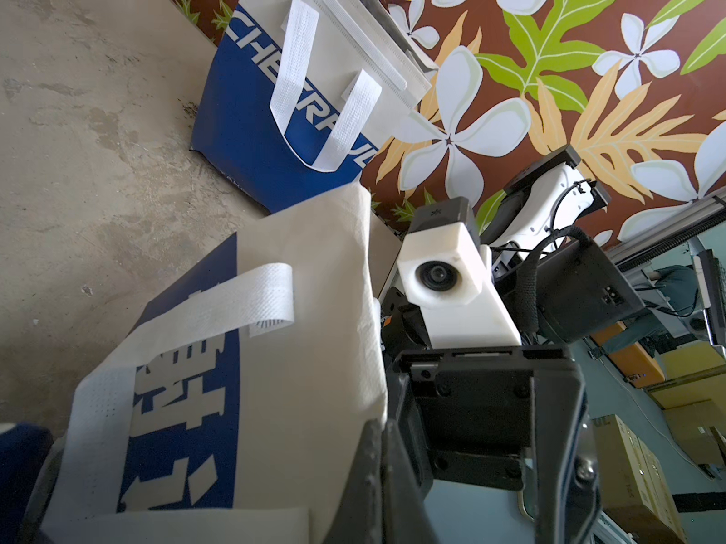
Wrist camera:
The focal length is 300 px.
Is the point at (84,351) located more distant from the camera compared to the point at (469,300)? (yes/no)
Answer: yes
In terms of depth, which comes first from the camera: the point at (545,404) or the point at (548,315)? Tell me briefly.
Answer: The point at (545,404) is the nearer one.
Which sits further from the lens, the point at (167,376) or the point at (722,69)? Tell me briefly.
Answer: That's the point at (722,69).
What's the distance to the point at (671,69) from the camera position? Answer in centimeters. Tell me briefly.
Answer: Close to 40 cm.
